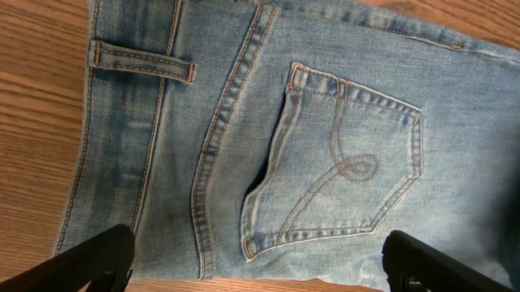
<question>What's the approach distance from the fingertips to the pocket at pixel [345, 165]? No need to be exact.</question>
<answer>11 centimetres</answer>
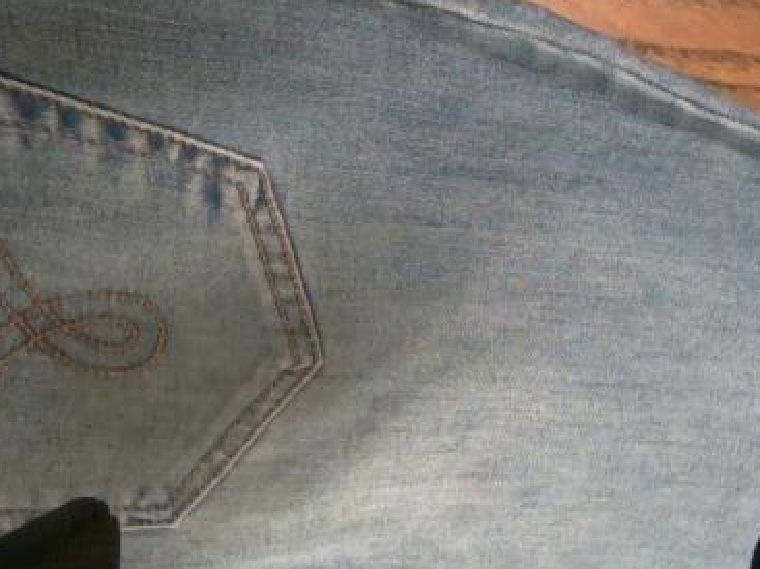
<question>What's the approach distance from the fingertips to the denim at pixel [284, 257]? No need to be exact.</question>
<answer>11 centimetres</answer>
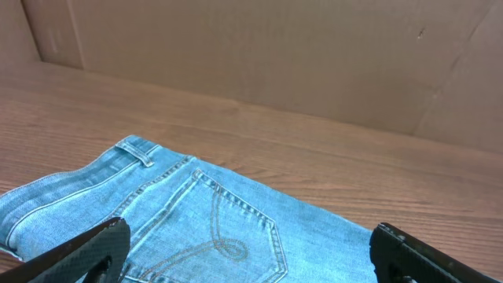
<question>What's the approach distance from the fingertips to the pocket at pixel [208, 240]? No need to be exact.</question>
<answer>12 centimetres</answer>
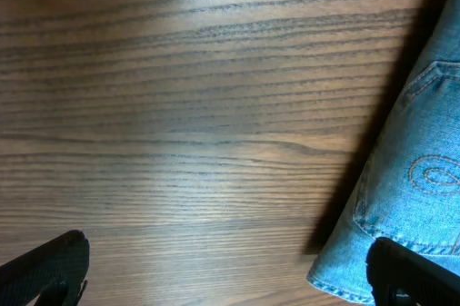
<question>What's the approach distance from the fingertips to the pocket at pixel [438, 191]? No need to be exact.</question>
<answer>8 centimetres</answer>
